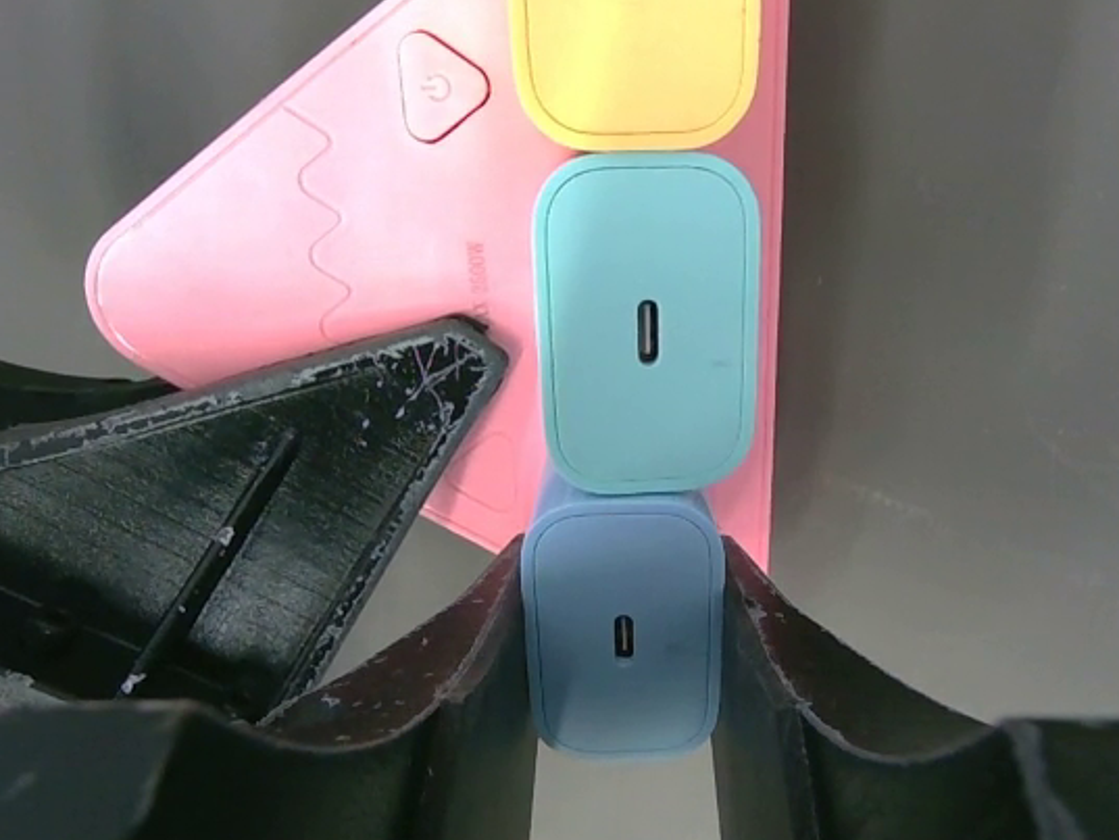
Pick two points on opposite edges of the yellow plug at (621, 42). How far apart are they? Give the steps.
True span ≈ 2.9 cm
Edges: (511, 42), (759, 42)
Span in pixels = 759 − 511 = 248 px
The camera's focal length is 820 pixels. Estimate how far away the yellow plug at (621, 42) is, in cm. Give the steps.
Depth = focal length × true span ÷ span in pixels = 820 × 2.9 ÷ 248 = 9.6 cm
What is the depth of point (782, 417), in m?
0.178
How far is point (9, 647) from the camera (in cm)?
12.0
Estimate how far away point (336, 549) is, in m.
0.134
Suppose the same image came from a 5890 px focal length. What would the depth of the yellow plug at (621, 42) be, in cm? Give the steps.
Depth = focal length × true span ÷ span in pixels = 5890 × 2.9 ÷ 248 = 68.9 cm
